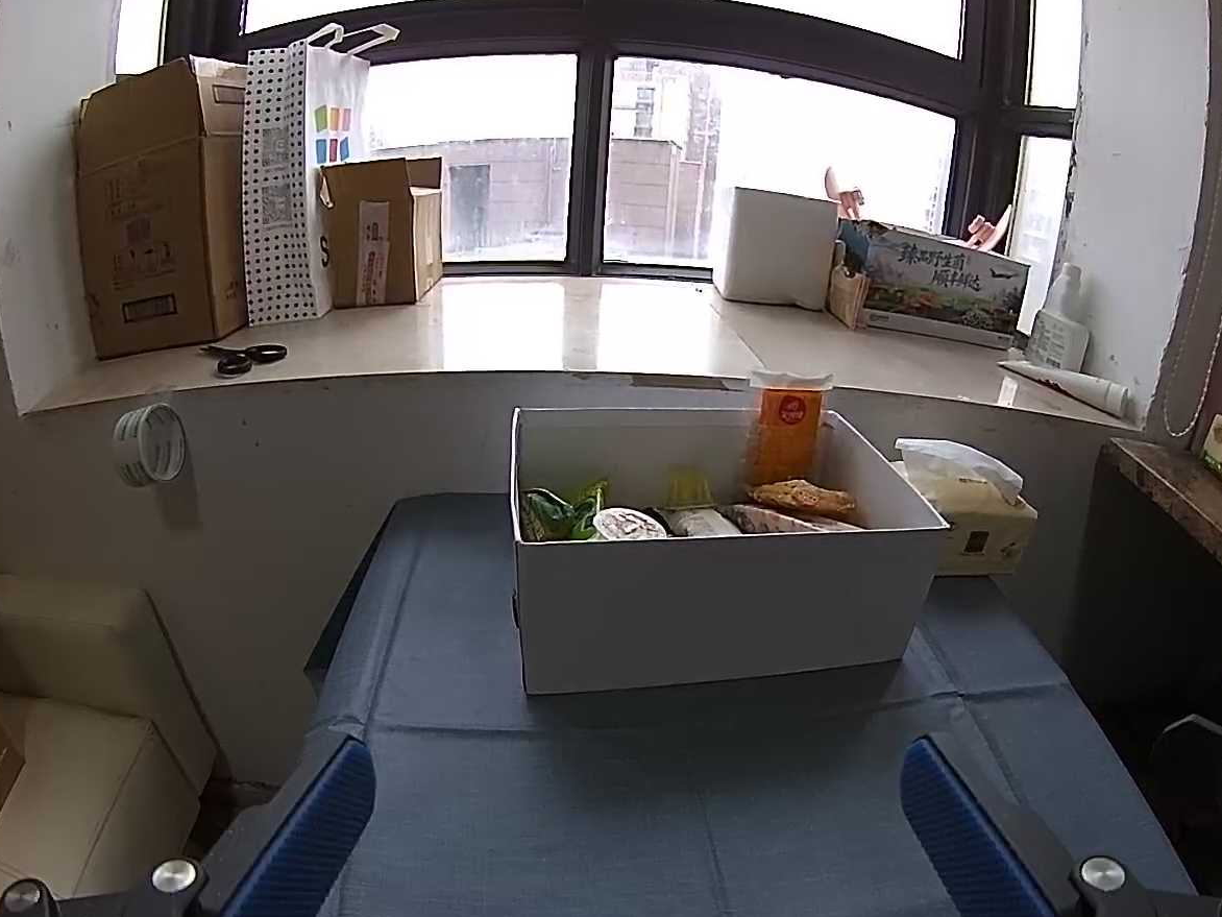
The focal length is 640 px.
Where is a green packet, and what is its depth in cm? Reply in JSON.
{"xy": [560, 513], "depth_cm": 47.5}
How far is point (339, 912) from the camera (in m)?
0.271
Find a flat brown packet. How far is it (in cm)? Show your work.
Location: (800, 497)
Edge pixels: (756, 486), (855, 509)
Size in the image = √((855 - 756)² + (509 - 486)²) = 102 px
True size ≈ 8.7 cm
Distance = focal length × true size / size in the image = 640 × 8.7 / 102 = 54.6 cm
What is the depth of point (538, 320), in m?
0.746
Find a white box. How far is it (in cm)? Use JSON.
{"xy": [715, 612], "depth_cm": 40.5}
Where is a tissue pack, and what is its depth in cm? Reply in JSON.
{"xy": [972, 508], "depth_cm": 52.9}
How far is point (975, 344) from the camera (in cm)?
90.9
